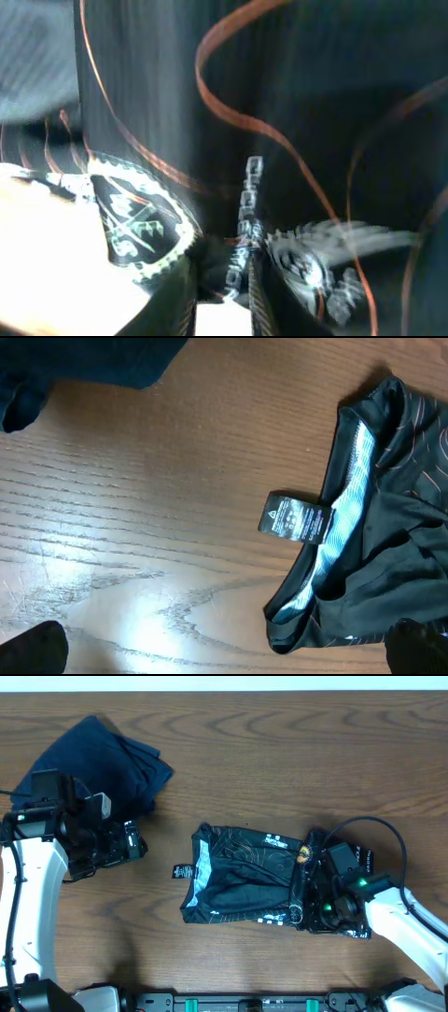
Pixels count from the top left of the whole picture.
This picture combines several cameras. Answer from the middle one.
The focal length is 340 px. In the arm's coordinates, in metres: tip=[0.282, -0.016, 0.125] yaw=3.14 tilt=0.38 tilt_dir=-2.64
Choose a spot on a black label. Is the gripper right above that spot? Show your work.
Black label: pixel (293, 518)
Where the gripper would land: (157, 514)
Offset right in the image: about 0.097 m
Offset up in the image: about -0.009 m
Image right, in the arm's axes = (cos(yaw), sin(yaw)) = (cos(3.14), sin(3.14)) = (-1.000, 0.002)
Image up, in the arm's axes = (-sin(yaw), cos(yaw)) = (-0.002, -1.000)
Move = offset right * image right + offset up * image up = 0.097 * (-1.000, 0.002) + (-0.009) * (-0.002, -1.000) = (-0.097, 0.009) m
New position = tip + move = (0.282, -0.016) + (-0.097, 0.009) = (0.185, -0.007) m
Length of the move = sqrt((-0.097)^2 + 0.009^2) = 0.097 m
Lined up (within 0.02 m)? 0.097 >= 0.02, so no
